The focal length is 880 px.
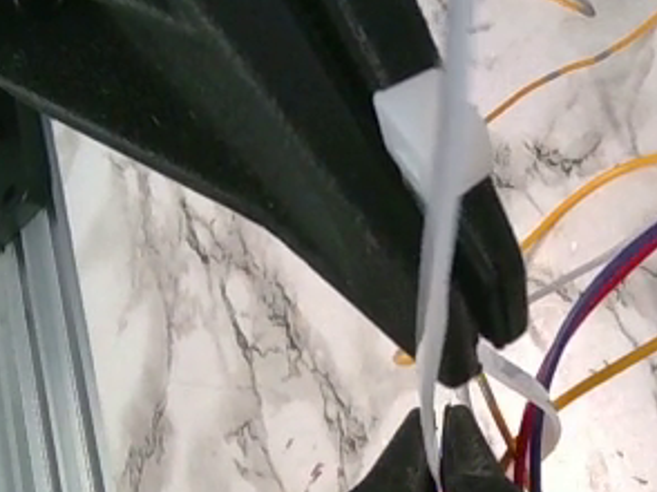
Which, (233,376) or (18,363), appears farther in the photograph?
(18,363)

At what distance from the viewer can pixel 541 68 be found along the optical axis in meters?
0.227

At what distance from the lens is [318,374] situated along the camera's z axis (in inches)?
10.44

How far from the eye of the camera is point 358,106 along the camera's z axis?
75mm

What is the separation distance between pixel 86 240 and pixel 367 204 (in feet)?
1.021

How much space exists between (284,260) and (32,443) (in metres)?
0.162

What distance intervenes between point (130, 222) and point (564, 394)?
0.200m

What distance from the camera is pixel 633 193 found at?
20.2cm

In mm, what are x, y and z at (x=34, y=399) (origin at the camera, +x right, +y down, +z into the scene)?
(-121, 65, 382)

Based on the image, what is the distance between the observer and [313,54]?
73mm

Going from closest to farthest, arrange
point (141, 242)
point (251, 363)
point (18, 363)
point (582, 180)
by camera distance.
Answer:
point (582, 180) < point (251, 363) < point (141, 242) < point (18, 363)

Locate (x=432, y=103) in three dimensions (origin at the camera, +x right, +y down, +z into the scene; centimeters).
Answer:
(0.9, -1.2, 7.4)

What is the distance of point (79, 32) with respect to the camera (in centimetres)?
11.4

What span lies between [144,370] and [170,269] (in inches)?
1.49

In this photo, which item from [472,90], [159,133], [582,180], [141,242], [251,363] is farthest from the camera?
[141,242]

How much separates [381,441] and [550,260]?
7.2cm

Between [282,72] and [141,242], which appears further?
[141,242]

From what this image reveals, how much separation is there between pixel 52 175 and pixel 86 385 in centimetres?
9.7

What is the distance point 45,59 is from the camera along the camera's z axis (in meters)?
0.116

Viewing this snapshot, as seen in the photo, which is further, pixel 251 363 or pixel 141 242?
pixel 141 242

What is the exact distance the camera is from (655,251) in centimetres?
19.5

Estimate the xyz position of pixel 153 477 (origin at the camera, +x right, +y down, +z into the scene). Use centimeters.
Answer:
(-6.1, 8.2, 31.5)

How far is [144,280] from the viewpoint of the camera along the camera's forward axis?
337 millimetres
